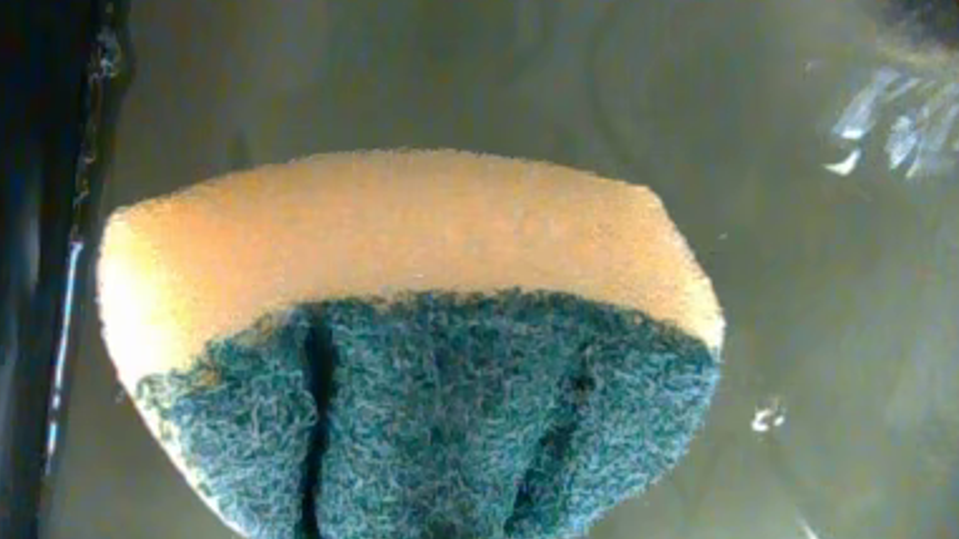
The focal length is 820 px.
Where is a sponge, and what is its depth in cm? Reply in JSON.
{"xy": [414, 328], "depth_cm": 6.6}
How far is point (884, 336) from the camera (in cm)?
13.2
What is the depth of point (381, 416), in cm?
7.0
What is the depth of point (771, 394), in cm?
13.6
